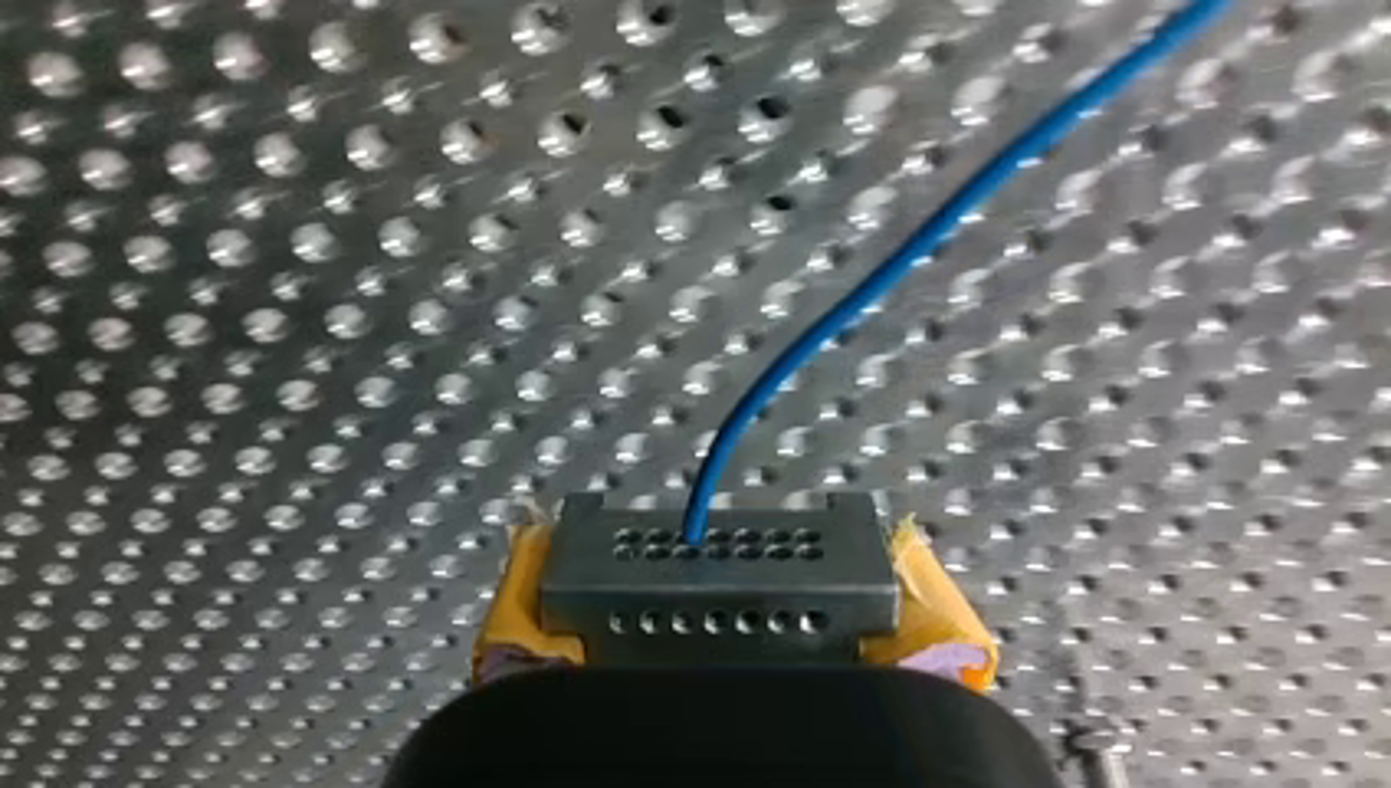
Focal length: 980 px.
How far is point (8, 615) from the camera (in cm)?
30.7
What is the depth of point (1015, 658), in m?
0.278
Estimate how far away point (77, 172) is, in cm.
21.1
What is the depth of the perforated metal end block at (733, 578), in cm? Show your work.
Actual size: about 4.0 cm
Edges: (542, 581), (893, 577)
Apparent size = sqrt((893 - 542)^2 + (581 - 577)^2) = 351 px
Depth = focal length * actual size / apparent size = 980 * 4.0 / 351 = 11.2 cm
